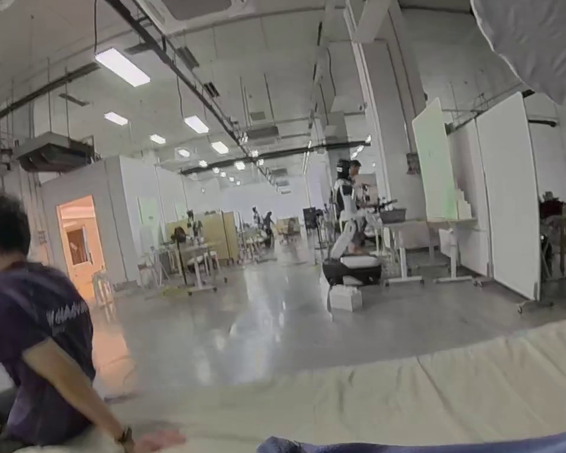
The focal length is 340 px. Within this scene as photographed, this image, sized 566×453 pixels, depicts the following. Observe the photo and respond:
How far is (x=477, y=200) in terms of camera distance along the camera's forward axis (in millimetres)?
3370

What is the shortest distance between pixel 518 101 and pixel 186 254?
5813 millimetres

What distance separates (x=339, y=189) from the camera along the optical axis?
4.01 metres

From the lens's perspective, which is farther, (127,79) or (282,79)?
(282,79)

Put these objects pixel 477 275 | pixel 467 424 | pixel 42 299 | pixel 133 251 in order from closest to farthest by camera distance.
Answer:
pixel 467 424 < pixel 42 299 < pixel 477 275 < pixel 133 251

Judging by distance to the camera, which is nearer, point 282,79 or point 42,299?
point 42,299

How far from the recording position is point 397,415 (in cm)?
62.7

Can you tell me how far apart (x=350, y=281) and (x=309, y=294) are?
513 millimetres

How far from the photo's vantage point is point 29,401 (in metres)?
0.62

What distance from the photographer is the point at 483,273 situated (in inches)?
131.58

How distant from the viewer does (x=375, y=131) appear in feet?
19.39

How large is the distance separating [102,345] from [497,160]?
174.57 inches

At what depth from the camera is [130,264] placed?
649.9 centimetres

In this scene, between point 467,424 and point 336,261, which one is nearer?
point 467,424

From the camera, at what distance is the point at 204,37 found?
6.08 metres

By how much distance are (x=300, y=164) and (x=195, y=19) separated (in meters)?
4.35

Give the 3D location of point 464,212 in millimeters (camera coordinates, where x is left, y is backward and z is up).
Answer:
(-2014, -3486, 248)

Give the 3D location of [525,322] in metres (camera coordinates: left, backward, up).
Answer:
(-1.826, -2.043, -0.604)

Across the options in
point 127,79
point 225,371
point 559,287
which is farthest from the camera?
point 127,79

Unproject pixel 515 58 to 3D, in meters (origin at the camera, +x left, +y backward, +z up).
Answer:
(-0.827, -0.977, 0.672)

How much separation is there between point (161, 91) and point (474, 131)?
6.00m

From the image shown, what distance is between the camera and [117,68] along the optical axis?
396.7 centimetres

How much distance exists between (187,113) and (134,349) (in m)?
5.79
